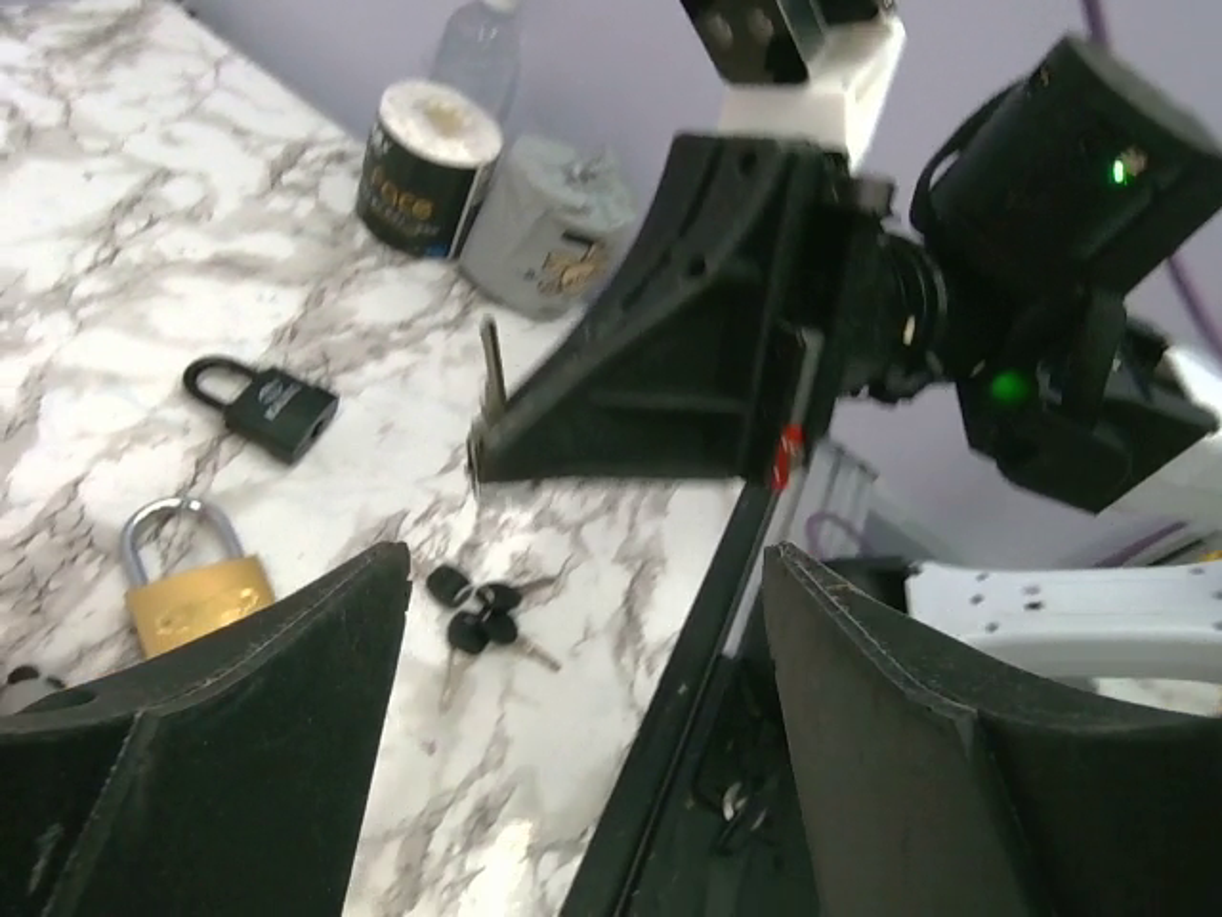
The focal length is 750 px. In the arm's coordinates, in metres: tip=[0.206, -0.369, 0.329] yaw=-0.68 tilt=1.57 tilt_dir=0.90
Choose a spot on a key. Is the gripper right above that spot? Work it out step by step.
Key: pixel (503, 631)
Going straight down, the gripper lands at: (320, 874)
Offset right in the image ≈ 0.076 m
Offset up in the image ≈ 0.144 m
Image right, in the arm's axes = (cos(yaw), sin(yaw)) = (cos(-0.68), sin(-0.68)) = (0.778, -0.629)
Image up, in the arm's axes = (-sin(yaw), cos(yaw)) = (0.629, 0.778)
Move = offset right × image right + offset up × image up = 0.076 × (0.778, -0.629) + 0.144 × (0.629, 0.778) = (0.150, 0.064) m
Target = tip + move = (0.206, -0.369) + (0.150, 0.064) = (0.356, -0.305) m
Length of the move = √(0.150² + 0.064²) = 0.163 m
Lined up (within 0.02 m)? 0.163 ≥ 0.02, so no
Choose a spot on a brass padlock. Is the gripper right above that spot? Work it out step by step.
Brass padlock: pixel (176, 610)
Going straight down, the gripper lands at: (320, 874)
Offset right in the image ≈ -0.103 m
Offset up in the image ≈ 0.108 m
Image right, in the arm's axes = (cos(yaw), sin(yaw)) = (cos(-0.68), sin(-0.68)) = (0.778, -0.629)
Image up, in the arm's axes = (-sin(yaw), cos(yaw)) = (0.629, 0.778)
Move = offset right × image right + offset up × image up = -0.103 × (0.778, -0.629) + 0.108 × (0.629, 0.778) = (-0.012, 0.149) m
Target = tip + move = (0.206, -0.369) + (-0.012, 0.149) = (0.194, -0.220) m
Length of the move = √((-0.012)² + 0.149²) = 0.149 m
Lined up (within 0.02 m)? 0.149 ≥ 0.02, so no
